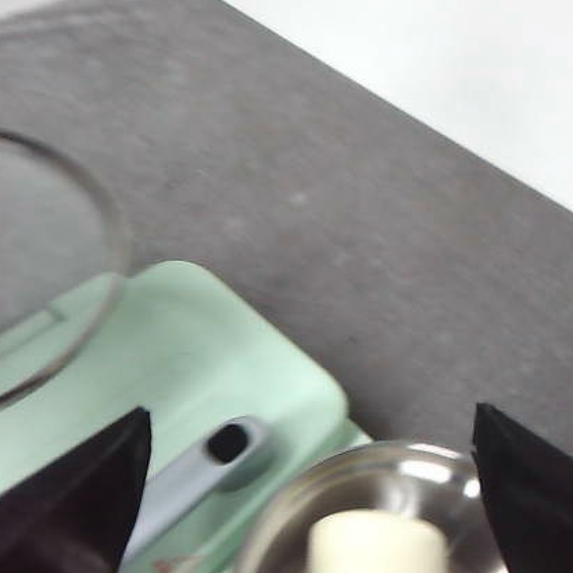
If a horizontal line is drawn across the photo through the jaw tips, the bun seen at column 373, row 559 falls below it.
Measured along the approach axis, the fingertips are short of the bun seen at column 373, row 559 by 10.0 centimetres.
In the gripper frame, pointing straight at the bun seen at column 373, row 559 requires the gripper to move down.
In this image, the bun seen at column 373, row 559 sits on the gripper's right.
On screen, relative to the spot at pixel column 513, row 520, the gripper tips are higher.
